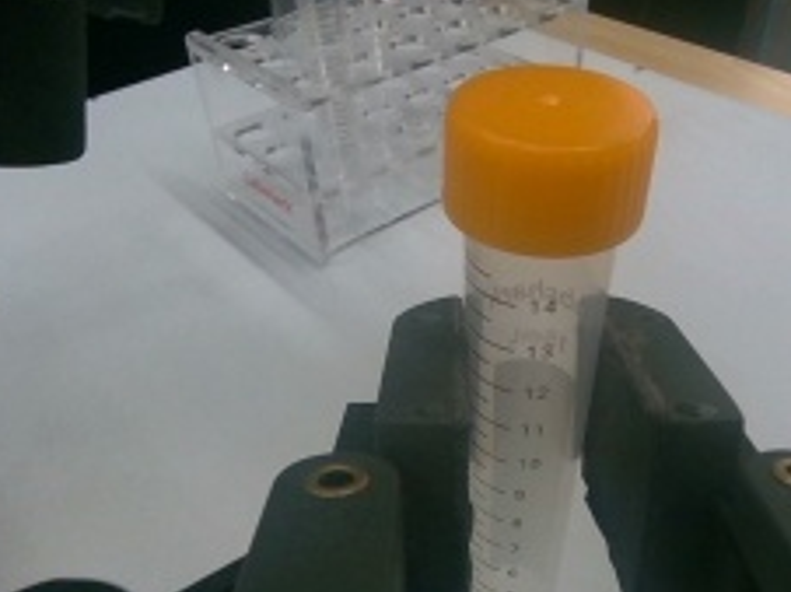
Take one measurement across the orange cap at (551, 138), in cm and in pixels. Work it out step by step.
Real size ≈ 1.9 cm
Edge pixels: (551, 64), (551, 257)
Apparent size = 257 - 64 = 193 px
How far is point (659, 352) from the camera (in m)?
0.086
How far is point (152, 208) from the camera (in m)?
0.346
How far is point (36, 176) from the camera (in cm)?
36.8
